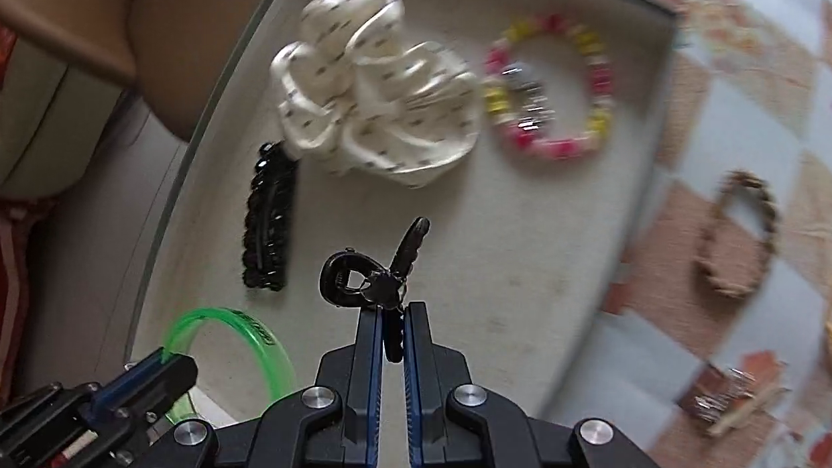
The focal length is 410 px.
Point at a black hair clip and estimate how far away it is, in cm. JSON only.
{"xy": [271, 198], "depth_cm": 20.6}
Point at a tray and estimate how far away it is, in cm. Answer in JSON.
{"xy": [524, 243], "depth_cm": 17.0}
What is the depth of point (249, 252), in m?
0.206
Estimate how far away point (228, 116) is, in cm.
21.2
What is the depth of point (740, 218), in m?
0.138
